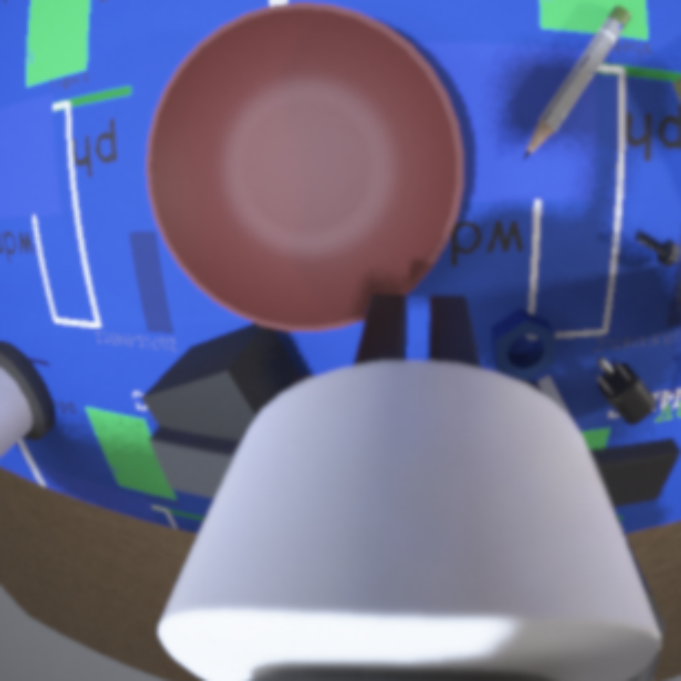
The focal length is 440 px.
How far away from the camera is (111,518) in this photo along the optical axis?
192.4 cm

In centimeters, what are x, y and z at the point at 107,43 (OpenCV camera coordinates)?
(-14.7, -16.0, 19.2)

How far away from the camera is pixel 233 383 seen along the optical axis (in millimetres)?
198

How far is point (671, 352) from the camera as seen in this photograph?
21.9cm

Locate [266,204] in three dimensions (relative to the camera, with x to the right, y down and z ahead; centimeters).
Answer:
(-3.9, -6.7, 21.5)

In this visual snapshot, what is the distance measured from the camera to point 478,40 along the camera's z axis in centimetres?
16.3

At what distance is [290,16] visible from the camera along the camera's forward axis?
0.150 metres

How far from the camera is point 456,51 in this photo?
168mm

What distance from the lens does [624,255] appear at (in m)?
0.198

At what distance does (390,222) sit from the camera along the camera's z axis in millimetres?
203
